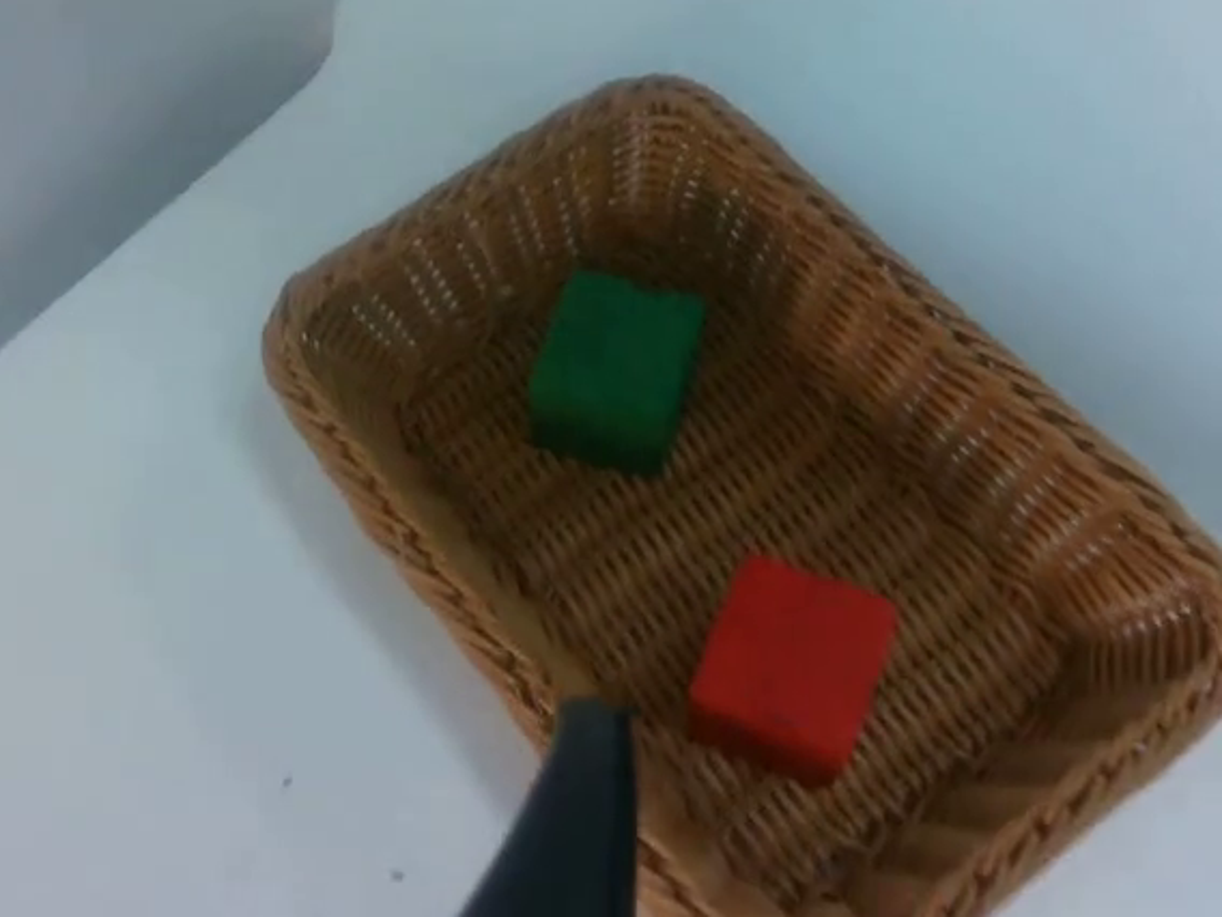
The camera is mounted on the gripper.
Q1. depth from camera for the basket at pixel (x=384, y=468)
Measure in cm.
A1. 43.3

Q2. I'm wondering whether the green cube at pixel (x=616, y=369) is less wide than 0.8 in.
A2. no

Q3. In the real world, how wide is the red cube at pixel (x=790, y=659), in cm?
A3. 4.9

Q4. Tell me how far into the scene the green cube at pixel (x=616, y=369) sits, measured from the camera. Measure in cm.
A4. 43.8

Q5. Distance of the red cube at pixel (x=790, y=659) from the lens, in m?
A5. 0.390

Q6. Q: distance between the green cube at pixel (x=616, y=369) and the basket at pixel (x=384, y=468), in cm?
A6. 8.4

